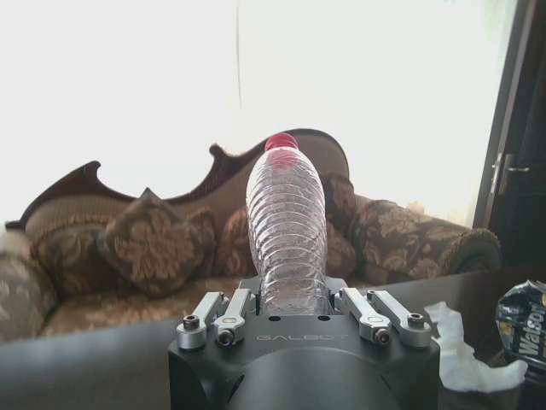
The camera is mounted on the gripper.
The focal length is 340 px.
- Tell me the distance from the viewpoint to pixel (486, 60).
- 195.5 centimetres
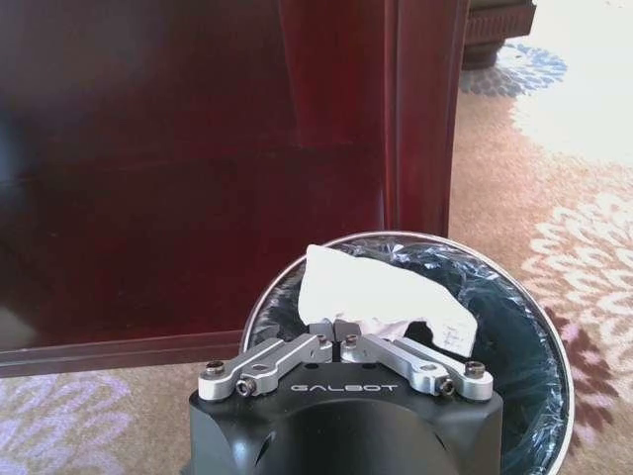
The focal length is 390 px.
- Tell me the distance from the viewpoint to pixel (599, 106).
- 92.1 centimetres
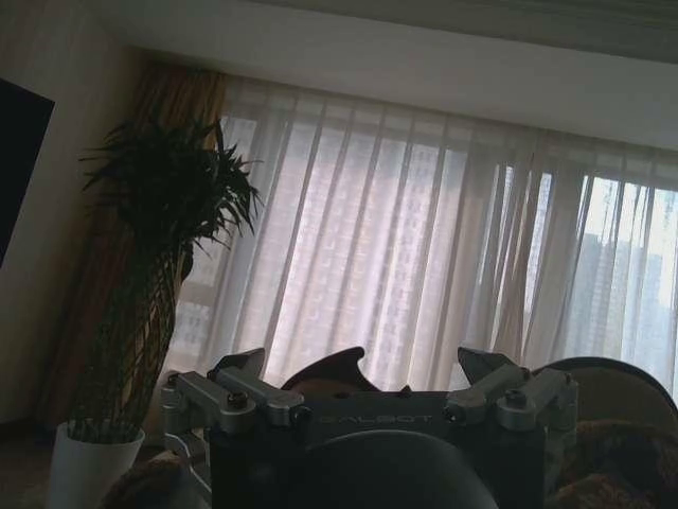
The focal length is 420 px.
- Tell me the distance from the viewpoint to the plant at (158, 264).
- 177.3 centimetres
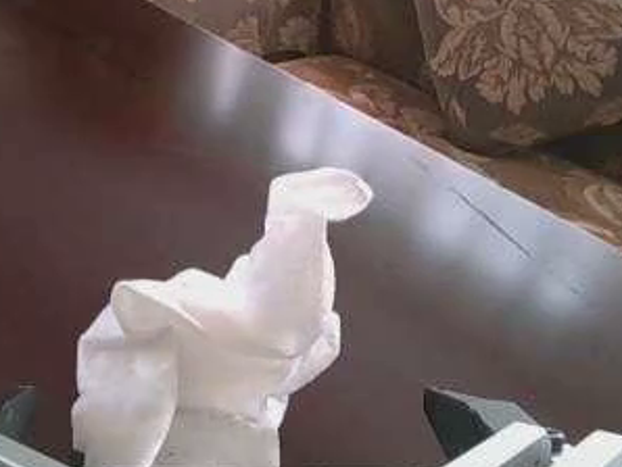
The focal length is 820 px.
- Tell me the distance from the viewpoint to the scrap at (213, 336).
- 20.2 centimetres
